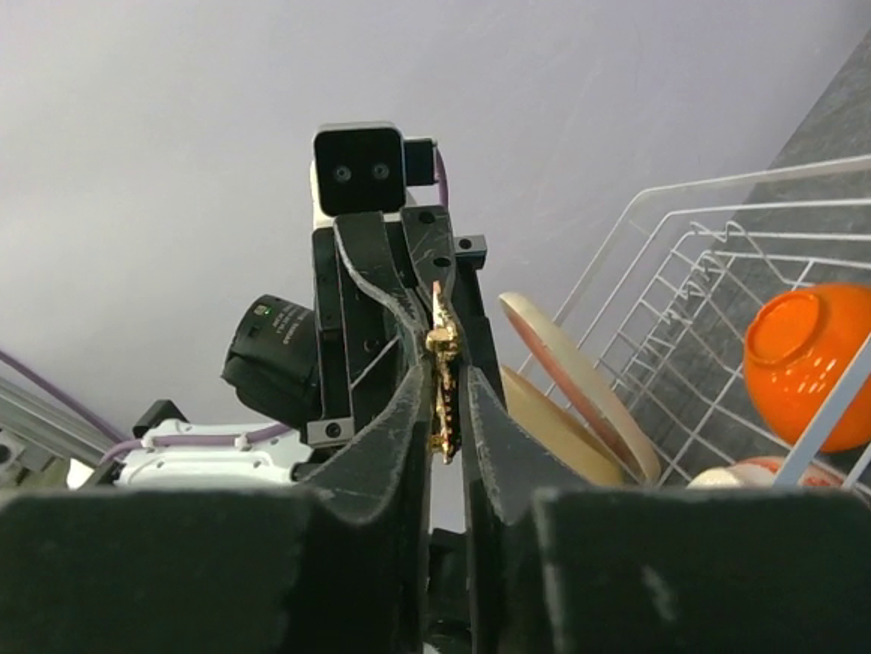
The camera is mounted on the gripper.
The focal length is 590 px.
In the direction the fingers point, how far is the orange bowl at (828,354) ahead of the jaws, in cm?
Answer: 11.0 centimetres
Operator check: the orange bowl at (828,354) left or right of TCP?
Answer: Right
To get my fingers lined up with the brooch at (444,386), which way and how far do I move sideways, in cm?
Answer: Left by 0.1 centimetres
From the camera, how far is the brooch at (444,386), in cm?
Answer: 13.7 centimetres
